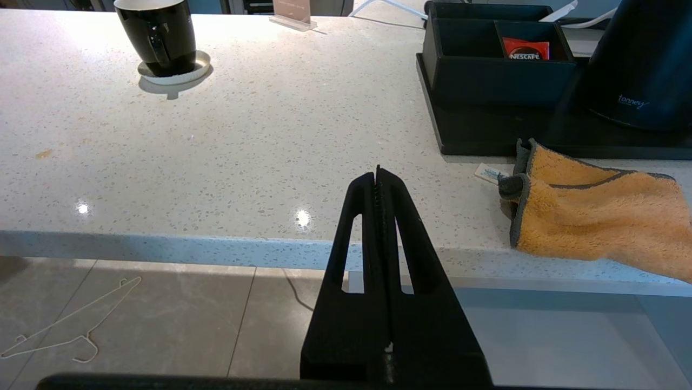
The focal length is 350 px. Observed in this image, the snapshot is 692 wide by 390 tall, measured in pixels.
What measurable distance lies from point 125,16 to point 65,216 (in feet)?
0.924

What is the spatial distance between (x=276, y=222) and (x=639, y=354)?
0.721 m

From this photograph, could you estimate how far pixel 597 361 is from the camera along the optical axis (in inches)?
24.65

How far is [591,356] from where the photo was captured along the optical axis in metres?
0.632

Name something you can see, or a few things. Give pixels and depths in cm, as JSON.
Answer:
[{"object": "cup", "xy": [158, 35], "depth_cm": 45.5}, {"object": "kettle", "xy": [640, 59], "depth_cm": 38.0}, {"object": "orange cloth", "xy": [594, 214], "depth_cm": 27.9}]

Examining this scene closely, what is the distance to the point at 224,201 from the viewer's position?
12.79 inches

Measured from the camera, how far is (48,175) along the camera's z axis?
1.139ft

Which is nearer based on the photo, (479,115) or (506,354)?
(479,115)

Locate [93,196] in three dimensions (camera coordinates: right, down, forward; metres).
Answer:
(-0.240, -0.002, 0.328)

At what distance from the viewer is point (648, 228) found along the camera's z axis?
0.284 metres

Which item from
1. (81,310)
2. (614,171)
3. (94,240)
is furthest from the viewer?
(81,310)

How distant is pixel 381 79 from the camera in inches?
19.00

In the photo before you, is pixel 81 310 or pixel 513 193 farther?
pixel 81 310

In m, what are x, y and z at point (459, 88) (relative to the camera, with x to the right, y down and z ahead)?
(0.139, -0.136, 0.430)

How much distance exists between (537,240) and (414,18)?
51.6 centimetres

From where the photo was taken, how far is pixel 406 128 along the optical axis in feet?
1.336

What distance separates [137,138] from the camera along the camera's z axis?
1.279 feet

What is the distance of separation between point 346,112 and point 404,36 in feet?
0.805
